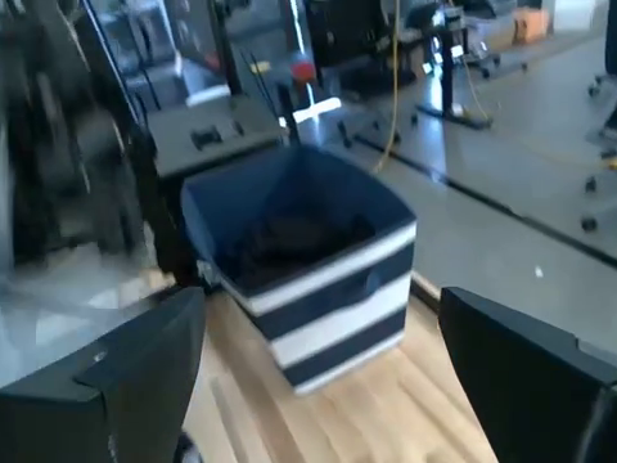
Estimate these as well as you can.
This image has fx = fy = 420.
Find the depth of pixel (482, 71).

424.0 cm

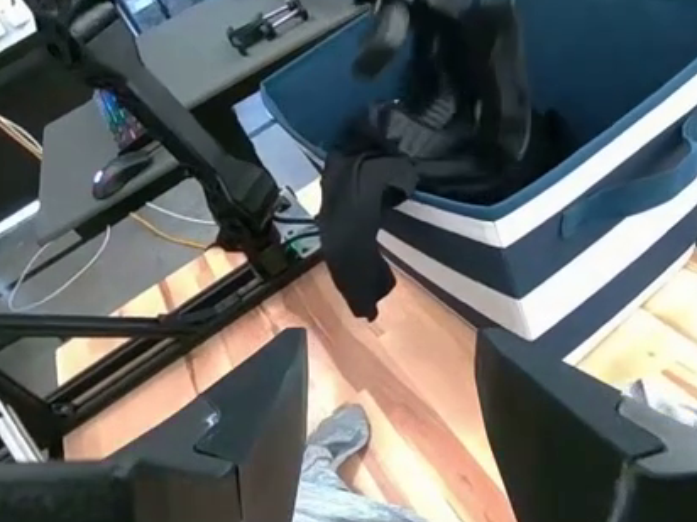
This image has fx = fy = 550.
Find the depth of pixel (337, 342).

66.5 cm

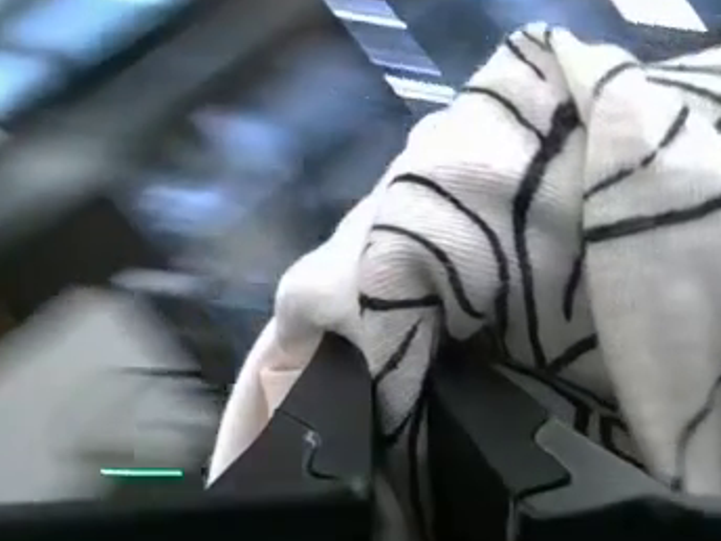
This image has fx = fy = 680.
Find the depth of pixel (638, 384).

9.3 cm

